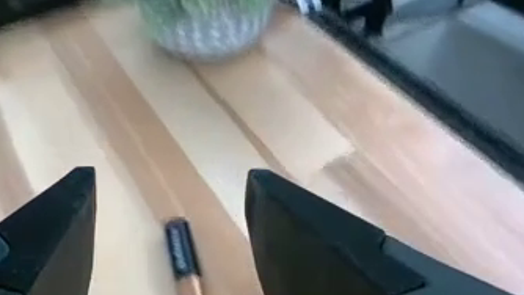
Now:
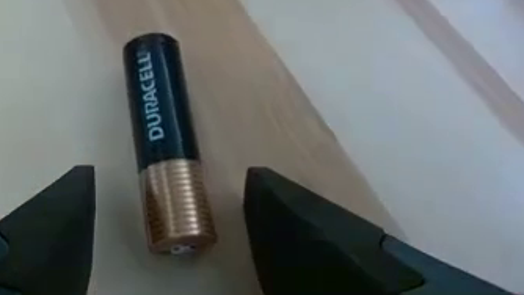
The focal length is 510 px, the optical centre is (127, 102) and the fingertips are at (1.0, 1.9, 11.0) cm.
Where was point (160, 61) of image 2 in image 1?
[181, 232]
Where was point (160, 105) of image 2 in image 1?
[183, 252]
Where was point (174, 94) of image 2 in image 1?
[189, 247]
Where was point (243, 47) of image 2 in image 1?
[221, 223]
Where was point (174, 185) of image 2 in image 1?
[192, 288]
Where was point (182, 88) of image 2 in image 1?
[192, 244]
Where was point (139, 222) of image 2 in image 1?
out of view
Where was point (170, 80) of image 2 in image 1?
[187, 241]
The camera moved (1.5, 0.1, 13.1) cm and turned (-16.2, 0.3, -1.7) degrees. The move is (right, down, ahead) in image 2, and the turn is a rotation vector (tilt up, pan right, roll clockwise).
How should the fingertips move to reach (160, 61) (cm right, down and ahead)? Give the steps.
Match in image 1: (181, 232)
Lens distortion: small, but there's too little parallax to triangulate reliably
Estimated depth ≈ 10.6 cm
Right of the camera = (x − centre x) × depth / focal length = (160 − 127) × 10.6 / 510 = 0.7 cm
Down from the camera = (y − centre y) × depth / focal length = (61 − 102) × 10.6 / 510 = -0.9 cm
From the fingertips = (right, down, depth) − fingertips = (0.7, -0.9, 10.6) − (1.0, 1.9, 11.0) = (-0.3, -2.8, -0.4) cm
Between the fingers? no
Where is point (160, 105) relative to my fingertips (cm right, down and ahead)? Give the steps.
Match in image 1: (183, 252)
Lens distortion: small, but there's too little parallax to triangulate reliably
Estimated depth ≈ 10.2 cm
Right of the camera = (x − centre x) × depth / focal length = (160 − 127) × 10.2 / 510 = 0.7 cm
Down from the camera = (y − centre y) × depth / focal length = (105 − 102) × 10.2 / 510 = 0.1 cm
From the fingertips = (right, down, depth) − fingertips = (0.7, 0.1, 10.2) − (1.0, 1.9, 11.0) = (-0.3, -1.8, -0.8) cm
Between the fingers? no
